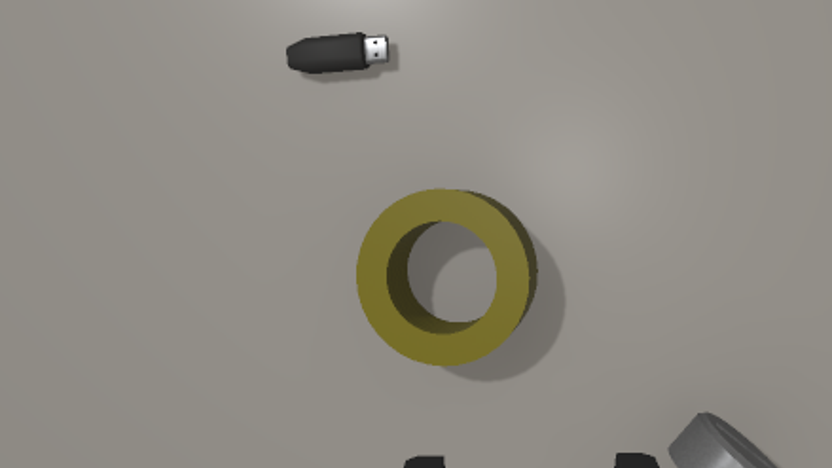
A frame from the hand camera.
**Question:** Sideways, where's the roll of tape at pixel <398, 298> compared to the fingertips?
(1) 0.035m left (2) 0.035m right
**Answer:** 1

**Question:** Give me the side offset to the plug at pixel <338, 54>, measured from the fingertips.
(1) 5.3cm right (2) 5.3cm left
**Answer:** 2

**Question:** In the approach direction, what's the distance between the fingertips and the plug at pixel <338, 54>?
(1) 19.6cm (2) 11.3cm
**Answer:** 2

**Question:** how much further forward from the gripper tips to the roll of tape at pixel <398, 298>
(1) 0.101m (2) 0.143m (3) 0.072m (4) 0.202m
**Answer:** 3

